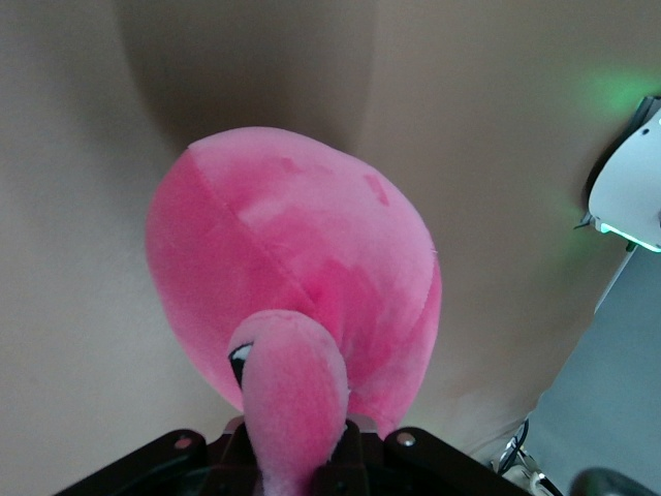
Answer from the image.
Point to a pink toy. (300, 300)
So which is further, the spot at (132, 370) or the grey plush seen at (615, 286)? I can't see the grey plush here.
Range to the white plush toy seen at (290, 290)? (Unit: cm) I don't see a white plush toy.
